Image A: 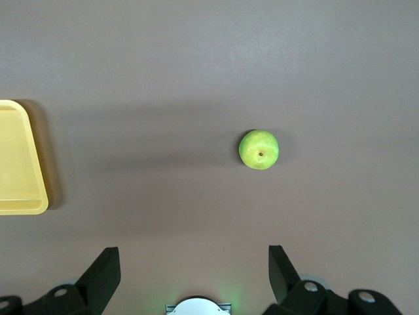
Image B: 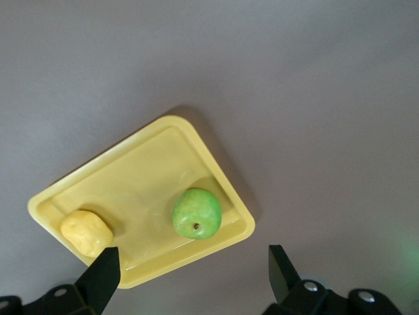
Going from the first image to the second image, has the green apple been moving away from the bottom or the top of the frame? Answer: The top
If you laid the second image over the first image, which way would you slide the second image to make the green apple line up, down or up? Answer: Up
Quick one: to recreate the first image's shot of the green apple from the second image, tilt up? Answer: No
